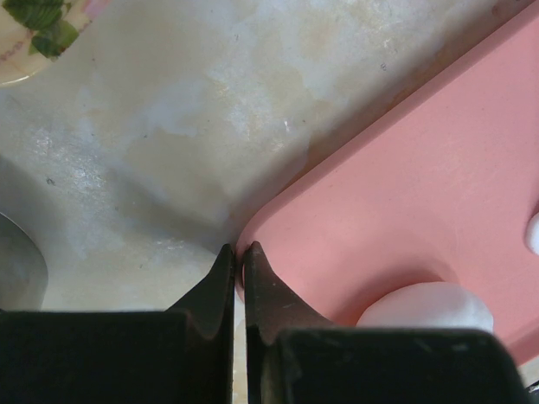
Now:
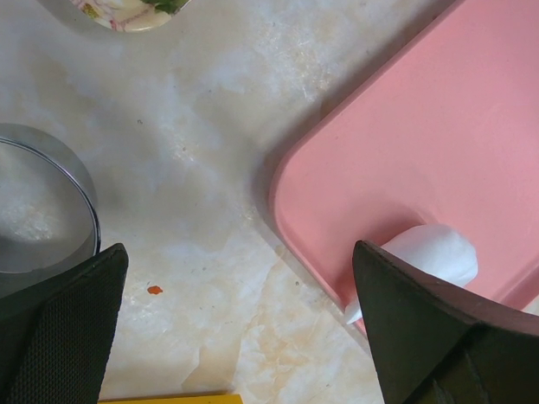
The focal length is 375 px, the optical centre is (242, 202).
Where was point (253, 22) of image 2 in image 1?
[204, 38]
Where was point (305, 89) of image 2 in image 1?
[287, 123]
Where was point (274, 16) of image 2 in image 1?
[237, 26]
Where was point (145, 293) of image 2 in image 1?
hidden
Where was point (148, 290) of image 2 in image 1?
hidden
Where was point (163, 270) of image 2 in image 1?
hidden
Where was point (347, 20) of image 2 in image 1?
[354, 23]
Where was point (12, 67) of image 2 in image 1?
out of view
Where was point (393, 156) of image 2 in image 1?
[407, 199]
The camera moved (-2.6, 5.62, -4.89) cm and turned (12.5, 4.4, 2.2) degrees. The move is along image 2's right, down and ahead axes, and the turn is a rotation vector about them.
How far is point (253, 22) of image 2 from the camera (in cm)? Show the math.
Match in image 1: (204, 38)
Lens distortion: small
With the camera's turn undone = (204, 38) rotated by (-12.5, -4.4, -2.2) degrees = (174, 129)
Shift in y = 129 - 22 = 107 px
Pixels from centre = 129 - 202 = -73 px
Depth = (focal length * move down - pixels from centre * move ahead) / shift = (375 * 5.62 - (-73) * (-4.89)) / 107 = (2107.5 - 356.97) / 107 = 1750.53 / 107 = 16.4 cm
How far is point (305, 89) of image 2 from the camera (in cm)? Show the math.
Match in image 1: (287, 123)
Lens distortion: small
With the camera's turn undone = (287, 123) rotated by (-12.5, -4.4, -2.2) degrees = (256, 205)
Shift in y = 205 - 89 = 116 px
Pixels from centre = 205 - 202 = 3 px
Depth = (focal length * move down - pixels from centre * move ahead) / shift = (375 * 5.62 - 3 * (-4.89)) / 116 = (2107.5 - (-14.67)) / 116 = 2122.17 / 116 = 18.3 cm
